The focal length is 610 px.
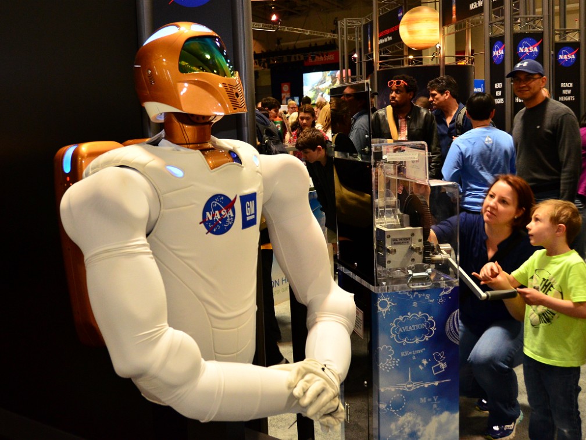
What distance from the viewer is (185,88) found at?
1.30 metres

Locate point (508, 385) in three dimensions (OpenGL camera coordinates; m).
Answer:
(0.95, -0.73, -2.67)

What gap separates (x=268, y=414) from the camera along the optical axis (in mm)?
1289

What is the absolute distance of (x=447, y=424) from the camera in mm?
2438

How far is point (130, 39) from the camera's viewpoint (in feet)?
6.13

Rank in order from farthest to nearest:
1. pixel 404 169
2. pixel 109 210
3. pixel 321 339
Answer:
pixel 404 169
pixel 321 339
pixel 109 210

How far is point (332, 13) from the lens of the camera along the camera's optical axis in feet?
64.3

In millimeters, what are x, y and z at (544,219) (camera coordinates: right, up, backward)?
(1006, 1, -2419)

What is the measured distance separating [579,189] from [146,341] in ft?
12.8

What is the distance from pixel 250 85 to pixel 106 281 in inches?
39.8

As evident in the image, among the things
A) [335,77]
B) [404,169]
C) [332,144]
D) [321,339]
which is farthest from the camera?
[335,77]

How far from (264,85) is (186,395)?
74.5ft

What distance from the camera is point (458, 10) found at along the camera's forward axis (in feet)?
28.7

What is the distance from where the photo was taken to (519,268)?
8.61 feet

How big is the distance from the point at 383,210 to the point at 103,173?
1373mm

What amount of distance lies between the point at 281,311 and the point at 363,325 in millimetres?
2466

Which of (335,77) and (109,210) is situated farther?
(335,77)

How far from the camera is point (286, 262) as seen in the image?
5.23 feet

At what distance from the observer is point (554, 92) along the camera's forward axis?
871 centimetres

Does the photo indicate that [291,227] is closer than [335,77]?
Yes

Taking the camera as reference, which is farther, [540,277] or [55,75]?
[540,277]

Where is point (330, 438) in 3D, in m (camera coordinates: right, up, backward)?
(0.18, -1.05, -2.92)

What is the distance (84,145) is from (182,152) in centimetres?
26
